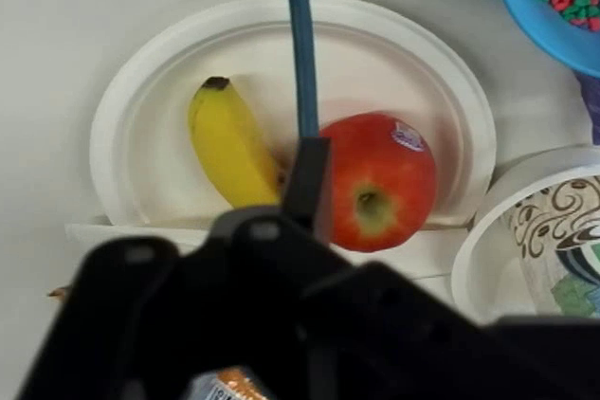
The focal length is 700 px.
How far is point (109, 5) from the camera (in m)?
0.35
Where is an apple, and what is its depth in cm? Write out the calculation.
Position in the image: (380, 168)
Endpoints: (374, 113), (388, 247)
Size in pixels = √((388 - 374)² + (247 - 113)²) = 135 px
Physical size ≈ 7.1 cm
Depth = focal length × physical size / size in pixels = 700 × 7.1 / 135 = 36.8 cm
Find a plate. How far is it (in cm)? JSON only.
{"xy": [389, 68], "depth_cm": 38.3}
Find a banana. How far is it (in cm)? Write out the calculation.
Position in the image: (242, 168)
Endpoints: (200, 163), (260, 132)
Size in pixels = √((260 - 200)² + (163 - 132)²) = 68 px
Physical size ≈ 3.5 cm
Depth = focal length × physical size / size in pixels = 700 × 3.5 / 68 = 36.0 cm
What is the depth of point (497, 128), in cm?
42.0
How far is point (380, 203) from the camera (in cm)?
35.4
